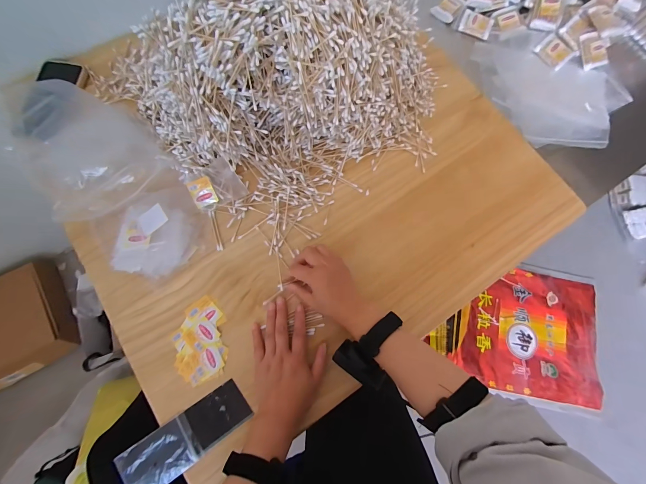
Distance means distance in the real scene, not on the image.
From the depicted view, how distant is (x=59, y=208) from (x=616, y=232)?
1.700 metres

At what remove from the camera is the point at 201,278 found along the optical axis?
0.436 metres

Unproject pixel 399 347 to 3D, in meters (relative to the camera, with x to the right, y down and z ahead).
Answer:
(0.094, 0.130, 0.338)

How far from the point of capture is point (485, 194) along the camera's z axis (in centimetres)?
49.3

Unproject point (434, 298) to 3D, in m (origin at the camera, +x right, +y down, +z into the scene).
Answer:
(0.184, 0.093, 0.450)

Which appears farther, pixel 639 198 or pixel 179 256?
pixel 639 198

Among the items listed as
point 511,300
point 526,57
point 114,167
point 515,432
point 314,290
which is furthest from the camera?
point 511,300

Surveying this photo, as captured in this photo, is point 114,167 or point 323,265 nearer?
point 323,265

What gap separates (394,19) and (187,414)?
0.687 m

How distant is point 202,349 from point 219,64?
1.305ft

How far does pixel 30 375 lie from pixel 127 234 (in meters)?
0.989

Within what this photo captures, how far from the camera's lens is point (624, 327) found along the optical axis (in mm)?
1066

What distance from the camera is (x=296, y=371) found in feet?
1.235

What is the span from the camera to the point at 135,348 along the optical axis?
0.410m

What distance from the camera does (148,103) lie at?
0.496 m

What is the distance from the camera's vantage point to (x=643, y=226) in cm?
101.5

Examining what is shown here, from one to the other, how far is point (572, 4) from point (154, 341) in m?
1.143

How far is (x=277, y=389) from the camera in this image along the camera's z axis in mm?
366

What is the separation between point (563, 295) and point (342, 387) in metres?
1.042

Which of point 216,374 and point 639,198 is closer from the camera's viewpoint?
point 216,374

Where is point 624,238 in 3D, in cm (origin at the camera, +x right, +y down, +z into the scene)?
(118.7, -1.2, 107.7)

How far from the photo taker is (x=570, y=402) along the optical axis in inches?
35.67

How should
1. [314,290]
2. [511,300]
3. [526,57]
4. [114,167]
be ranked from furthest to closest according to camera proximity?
1. [511,300]
2. [526,57]
3. [114,167]
4. [314,290]
